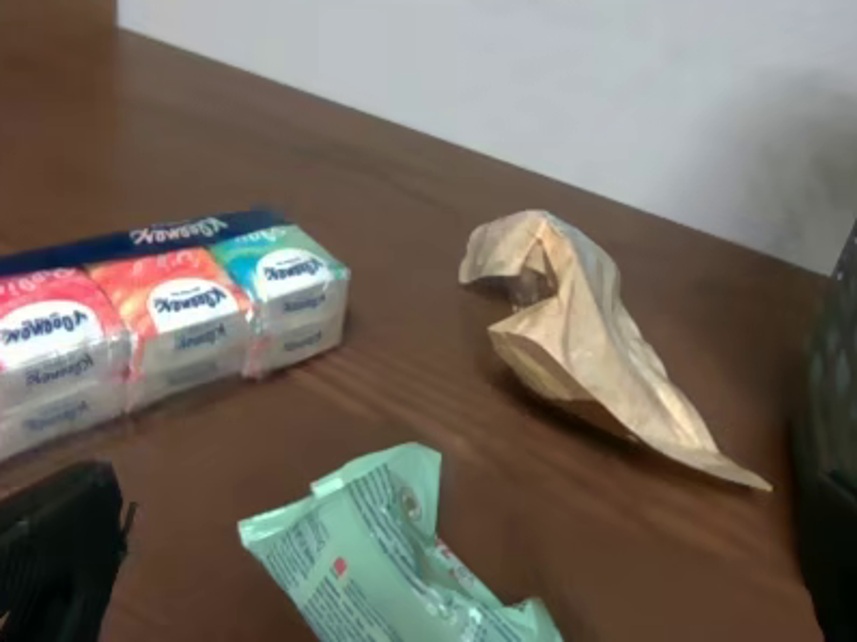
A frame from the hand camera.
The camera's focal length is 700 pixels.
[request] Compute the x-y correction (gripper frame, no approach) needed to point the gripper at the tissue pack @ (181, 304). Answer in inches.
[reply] left: 4.6in / down: 3.0in
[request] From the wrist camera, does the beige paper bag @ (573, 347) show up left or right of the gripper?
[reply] right
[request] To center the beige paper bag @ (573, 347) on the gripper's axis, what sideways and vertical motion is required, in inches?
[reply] right: 2.2in / down: 4.7in
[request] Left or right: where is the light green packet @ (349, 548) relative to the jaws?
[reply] left
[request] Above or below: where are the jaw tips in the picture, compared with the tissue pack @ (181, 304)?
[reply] below
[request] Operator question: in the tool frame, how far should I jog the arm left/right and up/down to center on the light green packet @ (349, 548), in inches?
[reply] left: 1.5in / down: 4.7in
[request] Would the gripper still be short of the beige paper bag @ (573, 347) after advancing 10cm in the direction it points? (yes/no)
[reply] yes
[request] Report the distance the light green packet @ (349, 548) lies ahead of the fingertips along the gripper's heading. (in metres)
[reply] roughly 0.097m
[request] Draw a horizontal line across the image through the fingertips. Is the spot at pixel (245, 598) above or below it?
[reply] below
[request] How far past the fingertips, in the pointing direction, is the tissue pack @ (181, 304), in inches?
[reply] roughly 7.2in
